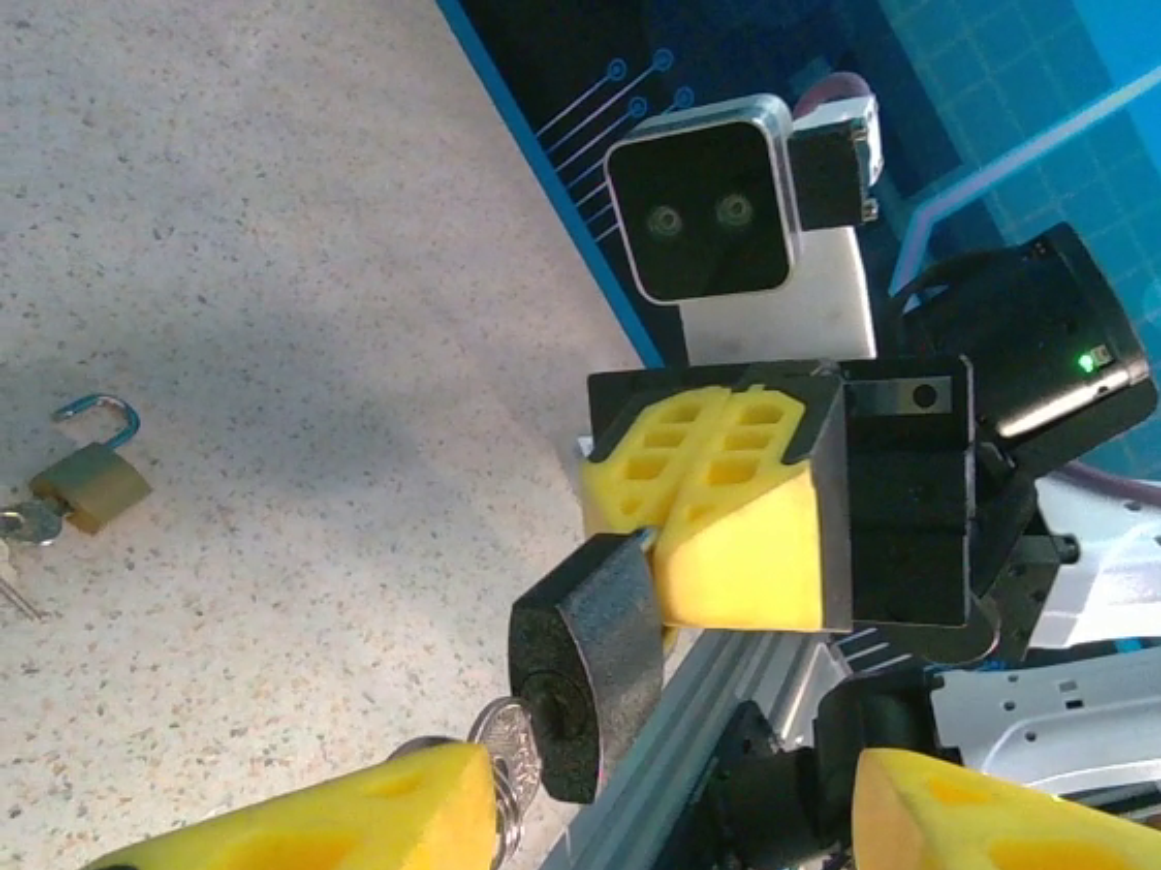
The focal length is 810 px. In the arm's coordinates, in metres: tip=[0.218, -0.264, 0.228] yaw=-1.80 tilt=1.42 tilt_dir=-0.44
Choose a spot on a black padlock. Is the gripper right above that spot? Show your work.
Black padlock: at (595, 658)
Where the gripper would land: below the picture
Offset right in the picture ≈ -0.002 m
Offset up in the picture ≈ 0.024 m
Picture right, in the arm's axes = (cos(yaw), sin(yaw)) = (cos(-1.80), sin(-1.80)) = (-0.227, -0.974)
Picture up, in the arm's axes = (-sin(yaw), cos(yaw)) = (0.974, -0.227)
Move = offset right × picture right + offset up × picture up = -0.002 × (-0.227, -0.974) + 0.024 × (0.974, -0.227) = (0.024, -0.004) m
Goal = tip + move = (0.218, -0.264) + (0.024, -0.004) = (0.242, -0.268) m
Distance to move = √(0.024² + (-0.004)²) = 0.024 m
Lined up (within 0.02 m)? 0.024 ≥ 0.02, so no
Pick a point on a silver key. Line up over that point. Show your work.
Silver key: at (507, 757)
Where the gripper would land: below the picture
Offset right in the picture ≈ -0.006 m
Offset up in the picture ≈ 0.009 m
Picture right, in the arm's axes = (cos(yaw), sin(yaw)) = (cos(-1.80), sin(-1.80)) = (-0.227, -0.974)
Picture up, in the arm's axes = (-sin(yaw), cos(yaw)) = (0.974, -0.227)
Move = offset right × picture right + offset up × picture up = -0.006 × (-0.227, -0.974) + 0.009 × (0.974, -0.227) = (0.010, 0.004) m
Goal = tip + move = (0.218, -0.264) + (0.010, 0.004) = (0.228, -0.260) m
Distance to move = √(0.010² + 0.004²) = 0.011 m
Lined up to begin with (within 0.02 m)? 0.011 < 0.02, so yes
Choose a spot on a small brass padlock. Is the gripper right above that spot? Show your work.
Small brass padlock: at (93, 480)
Where the gripper would land: below the picture
Offset right in the picture ≈ -0.050 m
Offset up in the picture ≈ 0.148 m
Picture right, in the arm's axes = (cos(yaw), sin(yaw)) = (cos(-1.80), sin(-1.80)) = (-0.227, -0.974)
Picture up, in the arm's axes = (-sin(yaw), cos(yaw)) = (0.974, -0.227)
Move = offset right × picture right + offset up × picture up = -0.050 × (-0.227, -0.974) + 0.148 × (0.974, -0.227) = (0.156, 0.015) m
Goal = tip + move = (0.218, -0.264) + (0.156, 0.015) = (0.374, -0.249) m
Distance to move = √(0.156² + 0.015²) = 0.157 m
Lined up (within 0.02 m)? 0.157 ≥ 0.02, so no
